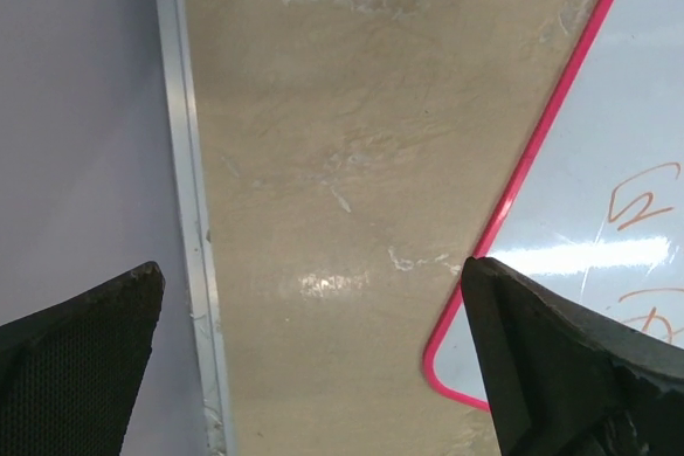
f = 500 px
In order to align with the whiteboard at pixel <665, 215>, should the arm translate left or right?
Right
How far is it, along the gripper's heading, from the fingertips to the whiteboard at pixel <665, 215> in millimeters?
Approximately 96 mm
